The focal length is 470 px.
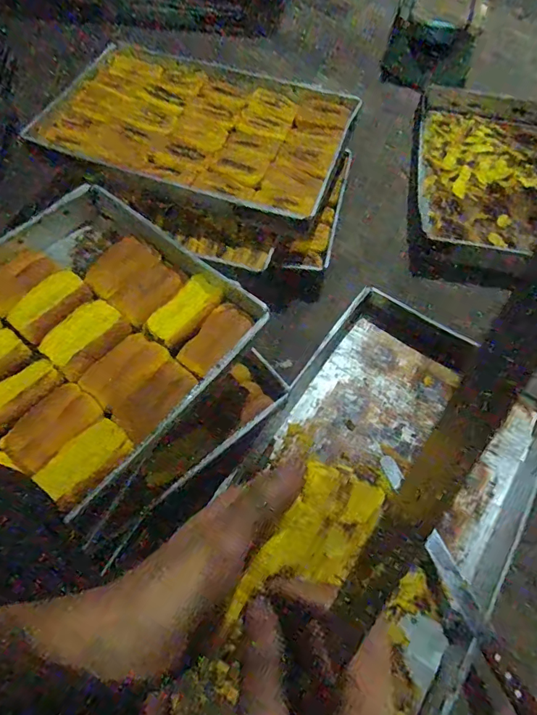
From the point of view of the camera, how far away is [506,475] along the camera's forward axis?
777 mm

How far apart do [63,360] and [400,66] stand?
4.397ft

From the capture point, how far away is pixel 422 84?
1.391m

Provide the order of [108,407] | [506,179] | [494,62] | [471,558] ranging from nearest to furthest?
1. [108,407]
2. [471,558]
3. [506,179]
4. [494,62]

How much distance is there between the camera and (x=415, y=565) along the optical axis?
0.716 metres

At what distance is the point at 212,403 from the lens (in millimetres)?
648

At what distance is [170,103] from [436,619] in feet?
3.696

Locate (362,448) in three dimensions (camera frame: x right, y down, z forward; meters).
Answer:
(0.159, 0.154, 0.797)

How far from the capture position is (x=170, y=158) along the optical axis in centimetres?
95.0

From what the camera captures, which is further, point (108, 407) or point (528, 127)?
point (528, 127)

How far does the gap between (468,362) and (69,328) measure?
68.7 centimetres

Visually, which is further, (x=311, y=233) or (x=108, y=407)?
(x=311, y=233)

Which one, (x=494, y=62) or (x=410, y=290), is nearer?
(x=410, y=290)

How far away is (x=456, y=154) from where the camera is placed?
1.183 meters

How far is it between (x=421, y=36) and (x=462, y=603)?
143.4cm

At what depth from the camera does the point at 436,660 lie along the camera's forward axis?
646mm

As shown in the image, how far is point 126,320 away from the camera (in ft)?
2.200

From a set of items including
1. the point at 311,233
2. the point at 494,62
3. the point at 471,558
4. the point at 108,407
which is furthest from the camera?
the point at 494,62

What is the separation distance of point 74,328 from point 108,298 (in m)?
0.067

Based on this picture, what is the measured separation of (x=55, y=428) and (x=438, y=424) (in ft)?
2.026

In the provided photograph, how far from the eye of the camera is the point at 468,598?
66.8 centimetres

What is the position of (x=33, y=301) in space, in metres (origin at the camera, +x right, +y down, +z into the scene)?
(-0.330, -0.078, 0.659)

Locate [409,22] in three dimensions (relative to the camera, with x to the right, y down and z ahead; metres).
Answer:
(0.398, -0.947, 1.329)
